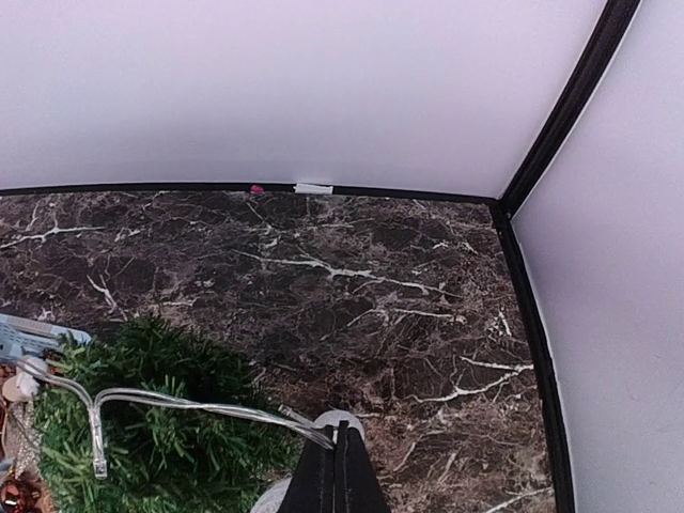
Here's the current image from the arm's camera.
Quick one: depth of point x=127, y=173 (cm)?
56.4 cm
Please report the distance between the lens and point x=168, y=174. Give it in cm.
57.7 cm
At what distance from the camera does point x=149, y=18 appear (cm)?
35.3 cm
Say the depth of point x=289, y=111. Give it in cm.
49.3 cm
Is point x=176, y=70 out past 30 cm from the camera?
yes
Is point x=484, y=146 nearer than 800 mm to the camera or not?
yes
